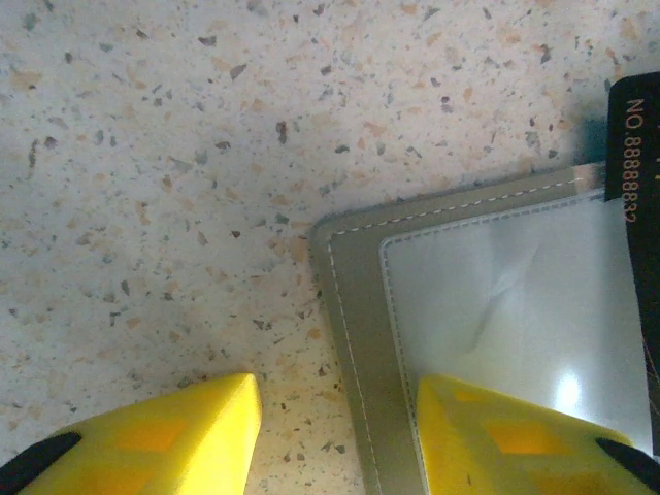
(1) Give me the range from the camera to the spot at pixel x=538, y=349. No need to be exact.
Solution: Around 10 centimeters
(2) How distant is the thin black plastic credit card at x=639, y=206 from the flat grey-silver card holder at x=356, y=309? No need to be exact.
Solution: Around 7 centimeters
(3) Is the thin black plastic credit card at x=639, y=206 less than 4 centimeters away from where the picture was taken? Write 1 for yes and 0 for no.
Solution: 0
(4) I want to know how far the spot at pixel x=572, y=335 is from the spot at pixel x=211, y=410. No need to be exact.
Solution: Around 8 centimeters
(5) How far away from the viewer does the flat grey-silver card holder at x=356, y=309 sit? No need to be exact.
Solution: Around 9 centimeters
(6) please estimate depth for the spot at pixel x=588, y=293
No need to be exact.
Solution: Around 9 centimeters
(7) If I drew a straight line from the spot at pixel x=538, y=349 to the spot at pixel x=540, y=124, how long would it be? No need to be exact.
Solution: Around 5 centimeters
